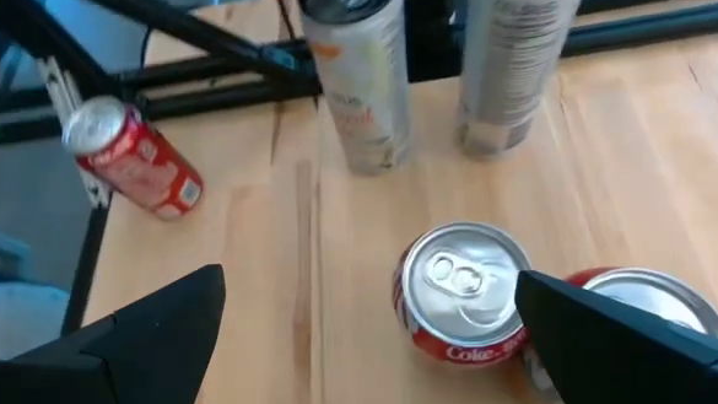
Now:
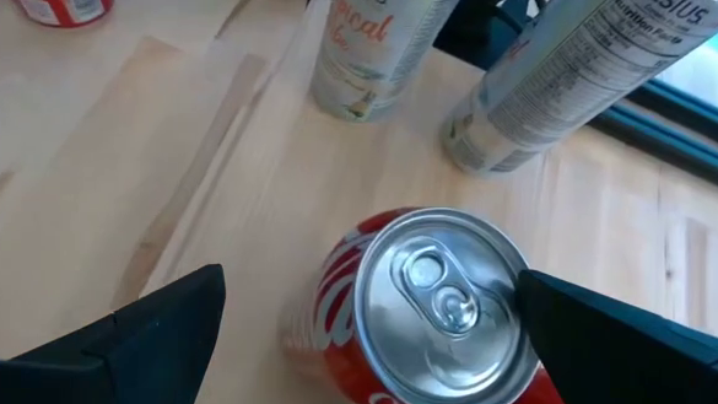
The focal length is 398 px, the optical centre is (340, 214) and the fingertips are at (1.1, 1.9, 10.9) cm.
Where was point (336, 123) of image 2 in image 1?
[377, 179]
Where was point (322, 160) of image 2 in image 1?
[381, 210]
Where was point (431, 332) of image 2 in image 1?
[459, 301]
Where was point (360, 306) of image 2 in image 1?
[413, 305]
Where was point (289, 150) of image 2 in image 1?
[355, 215]
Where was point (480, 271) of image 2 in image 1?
[478, 251]
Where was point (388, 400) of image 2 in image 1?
[456, 349]
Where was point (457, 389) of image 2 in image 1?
[494, 324]
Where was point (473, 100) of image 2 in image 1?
[461, 111]
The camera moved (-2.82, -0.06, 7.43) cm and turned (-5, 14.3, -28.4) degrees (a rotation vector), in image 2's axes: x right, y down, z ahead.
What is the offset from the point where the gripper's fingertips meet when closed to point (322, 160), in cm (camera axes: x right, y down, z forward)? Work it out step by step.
Match in image 1: (381, 210)
Lens distortion: small
Without the rotation = (381, 210) rotated by (5, -14.3, 28.4) degrees = (291, 172)
Parallax in x = 291 - 322 = -31 px
Pixels from centre = 291 - 340 = -49 px
Depth = (focal length · move right - pixels from centre · move ahead) / parallax = (398 · (-2.82) - (-49) · 7.43) / (-31) = (-1122.36 - (-364.07)) / (-31) = -758.29 / (-31) = 24.5 cm
Right of the camera = (x - centre x) · depth / focal length = (322 - 340) · 24.5 / 398 = -1.1 cm
Down from the camera = (y - centre y) · depth / focal length = (160 - 214) · 24.5 / 398 = -3.3 cm
Offset = (right, down, depth) - fingertips = (-1.1, -3.3, 24.5) - (1.1, 1.9, 10.9) = (-2.2, -5.2, 13.6) cm
Between the fingers? no
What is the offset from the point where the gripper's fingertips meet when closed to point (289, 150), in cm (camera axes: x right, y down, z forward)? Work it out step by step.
Match in image 1: (355, 215)
Lens distortion: small
Without the rotation = (355, 215) rotated by (5, -14.3, 28.4) degrees = (265, 164)
Parallax in x = 265 - 289 = -24 px
Pixels from centre = 265 - 340 = -75 px
Depth = (focal length · move right - pixels from centre · move ahead) / parallax = (398 · (-2.82) - (-75) · 7.43) / (-24) = (-1122.36 - (-557.25)) / (-24) = -565.11 / (-24) = 23.5 cm
Right of the camera = (x - centre x) · depth / focal length = (289 - 340) · 23.5 / 398 = -3.0 cm
Down from the camera = (y - centre y) · depth / focal length = (150 - 214) · 23.5 / 398 = -3.8 cm
Offset = (right, down, depth) - fingertips = (-3.0, -3.8, 23.5) - (1.1, 1.9, 10.9) = (-4.1, -5.7, 12.6) cm
Between the fingers? no
